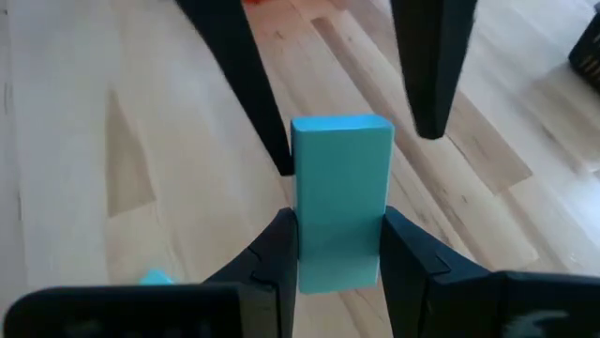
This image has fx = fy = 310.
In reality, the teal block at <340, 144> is 30 mm wide.
